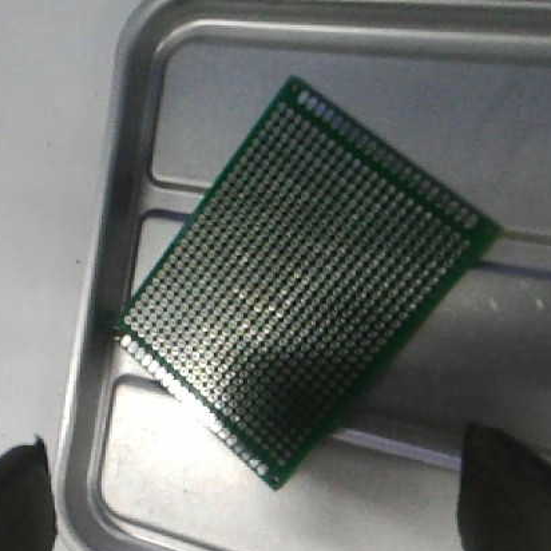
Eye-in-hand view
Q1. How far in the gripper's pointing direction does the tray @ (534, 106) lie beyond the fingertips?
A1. The tray @ (534, 106): 5.1 cm.

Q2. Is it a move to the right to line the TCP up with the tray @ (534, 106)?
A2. yes

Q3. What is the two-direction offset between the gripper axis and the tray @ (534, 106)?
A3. Go 5.9 cm to the right and 6.1 cm up.

